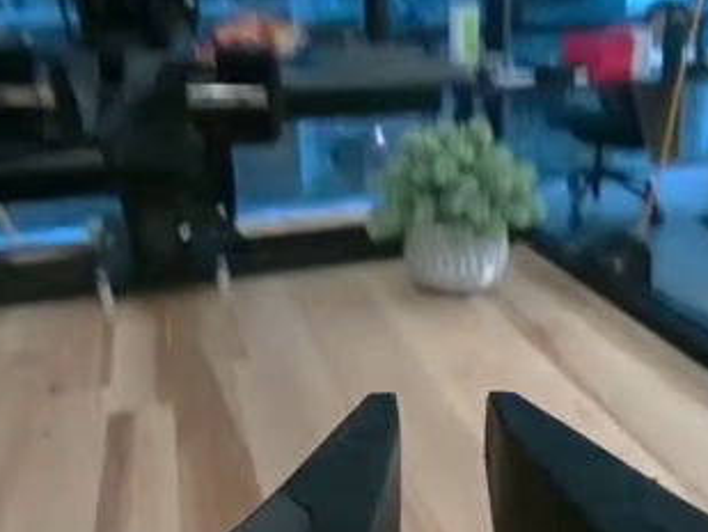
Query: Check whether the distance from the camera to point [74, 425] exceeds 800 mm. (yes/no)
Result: No.
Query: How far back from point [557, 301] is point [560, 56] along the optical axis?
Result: 1825 mm.
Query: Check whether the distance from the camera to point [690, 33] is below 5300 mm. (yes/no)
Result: Yes.
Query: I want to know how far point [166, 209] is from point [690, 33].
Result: 2441 mm.
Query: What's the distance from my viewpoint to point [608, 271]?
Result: 646 mm.
